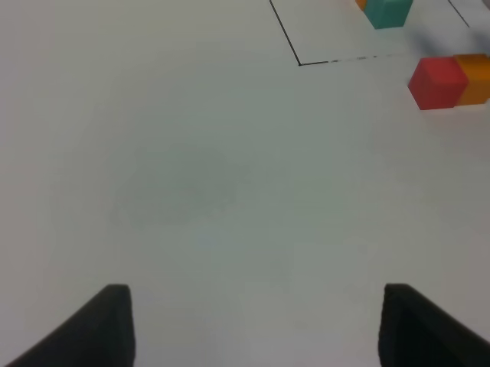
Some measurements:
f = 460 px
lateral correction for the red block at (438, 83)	right
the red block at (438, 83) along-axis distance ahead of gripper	36.8 centimeters
